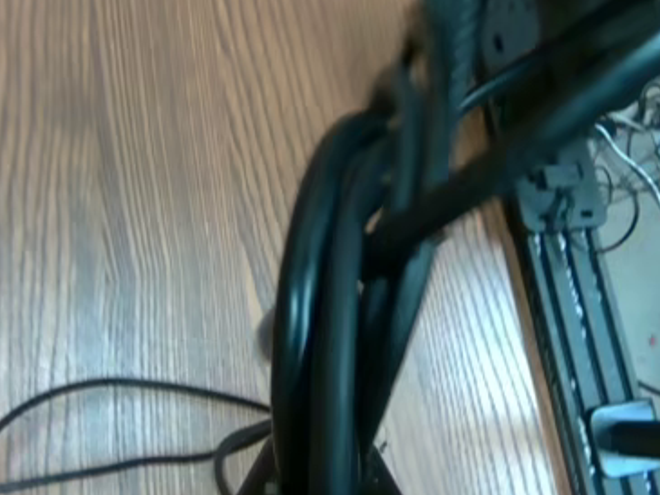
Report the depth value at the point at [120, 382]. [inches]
14.6 in

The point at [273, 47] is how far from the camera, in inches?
18.0 in

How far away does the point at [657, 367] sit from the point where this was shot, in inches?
55.2 in

